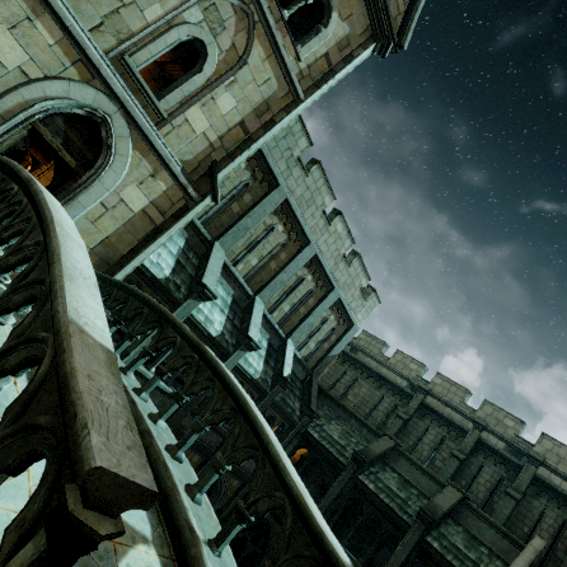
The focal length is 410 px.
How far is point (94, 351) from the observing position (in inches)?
86.3

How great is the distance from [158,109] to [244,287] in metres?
8.03

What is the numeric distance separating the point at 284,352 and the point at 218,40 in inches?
497

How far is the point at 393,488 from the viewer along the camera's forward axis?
17145mm

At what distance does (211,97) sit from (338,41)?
4.79 m

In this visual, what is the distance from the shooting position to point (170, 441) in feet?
18.9

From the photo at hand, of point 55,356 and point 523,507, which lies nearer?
point 55,356

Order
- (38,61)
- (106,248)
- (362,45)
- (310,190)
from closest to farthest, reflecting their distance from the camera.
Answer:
(38,61)
(106,248)
(362,45)
(310,190)

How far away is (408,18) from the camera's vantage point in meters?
13.1

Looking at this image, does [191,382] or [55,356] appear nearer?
[55,356]

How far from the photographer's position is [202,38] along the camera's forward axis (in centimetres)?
1022

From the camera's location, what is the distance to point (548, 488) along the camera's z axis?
1775 cm

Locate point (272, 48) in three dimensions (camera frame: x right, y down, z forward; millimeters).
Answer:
(-250, -6517, 11310)

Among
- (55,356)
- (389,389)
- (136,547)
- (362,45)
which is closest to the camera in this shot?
(55,356)

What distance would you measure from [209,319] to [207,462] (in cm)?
631

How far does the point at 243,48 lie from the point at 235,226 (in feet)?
20.0

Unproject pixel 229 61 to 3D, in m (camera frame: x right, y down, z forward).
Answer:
(-1.38, -5.85, 10.83)

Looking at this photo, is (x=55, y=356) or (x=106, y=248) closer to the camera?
(x=55, y=356)

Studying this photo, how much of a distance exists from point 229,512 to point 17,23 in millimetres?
18939

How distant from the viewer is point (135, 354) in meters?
13.2

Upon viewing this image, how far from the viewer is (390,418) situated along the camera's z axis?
76.0 feet

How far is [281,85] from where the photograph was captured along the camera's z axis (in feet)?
39.0

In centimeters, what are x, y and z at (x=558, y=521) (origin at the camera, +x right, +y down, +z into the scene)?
(1205, 1040, 1693)
